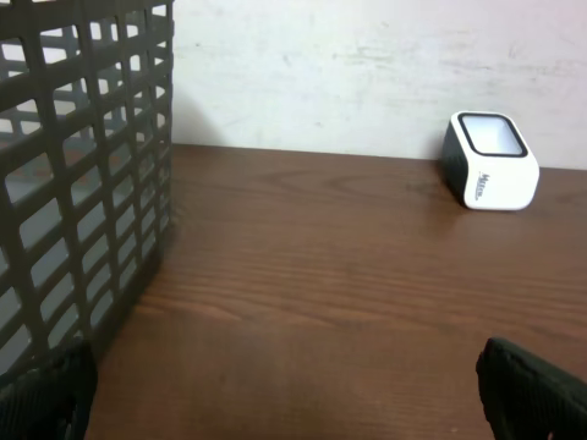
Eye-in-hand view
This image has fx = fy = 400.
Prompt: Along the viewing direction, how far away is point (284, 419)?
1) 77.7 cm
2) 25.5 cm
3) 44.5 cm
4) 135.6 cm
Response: 2)

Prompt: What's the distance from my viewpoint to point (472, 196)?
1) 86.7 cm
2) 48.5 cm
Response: 2)

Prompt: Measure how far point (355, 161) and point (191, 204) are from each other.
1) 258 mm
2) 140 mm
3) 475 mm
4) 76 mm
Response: 1)

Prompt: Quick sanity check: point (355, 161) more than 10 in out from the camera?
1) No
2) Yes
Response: 2)

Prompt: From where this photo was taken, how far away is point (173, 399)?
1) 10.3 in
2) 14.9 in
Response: 1)

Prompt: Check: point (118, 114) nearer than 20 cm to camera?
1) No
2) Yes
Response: 1)

